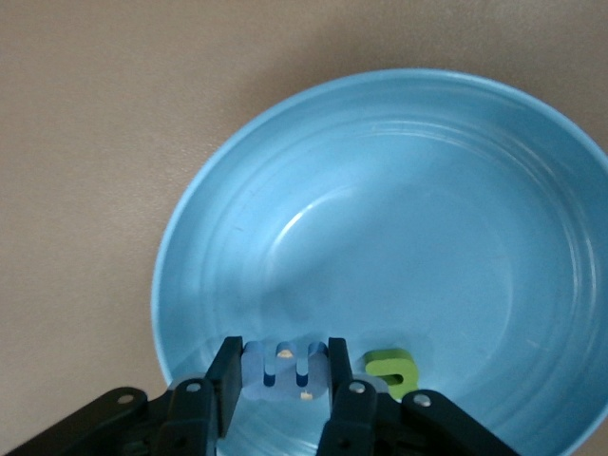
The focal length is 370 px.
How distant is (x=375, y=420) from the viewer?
10.3cm

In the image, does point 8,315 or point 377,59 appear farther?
point 8,315

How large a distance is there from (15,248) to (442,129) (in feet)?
0.662

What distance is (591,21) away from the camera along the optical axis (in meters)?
0.144

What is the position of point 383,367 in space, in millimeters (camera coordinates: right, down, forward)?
(35, 63, 171)

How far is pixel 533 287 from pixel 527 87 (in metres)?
0.087

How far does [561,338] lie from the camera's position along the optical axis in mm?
166

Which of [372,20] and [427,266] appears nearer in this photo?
[372,20]

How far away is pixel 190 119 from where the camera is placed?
158 millimetres

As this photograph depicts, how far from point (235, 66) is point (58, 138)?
0.085 m

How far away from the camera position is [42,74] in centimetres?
15.5

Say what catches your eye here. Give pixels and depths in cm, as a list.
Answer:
- pale blue letter (284, 372): 14.6 cm
- blue plate (399, 238): 16.5 cm
- green letter (391, 372): 17.1 cm

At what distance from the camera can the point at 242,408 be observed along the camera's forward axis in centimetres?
18.1

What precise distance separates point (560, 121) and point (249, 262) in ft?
0.435

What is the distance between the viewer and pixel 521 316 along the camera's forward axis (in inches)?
6.70

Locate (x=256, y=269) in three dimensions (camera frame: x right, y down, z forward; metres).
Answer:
(-0.023, 0.017, 0.169)

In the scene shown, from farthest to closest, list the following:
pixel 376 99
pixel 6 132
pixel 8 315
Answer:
pixel 8 315 → pixel 6 132 → pixel 376 99

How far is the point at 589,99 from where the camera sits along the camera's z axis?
15.1 cm
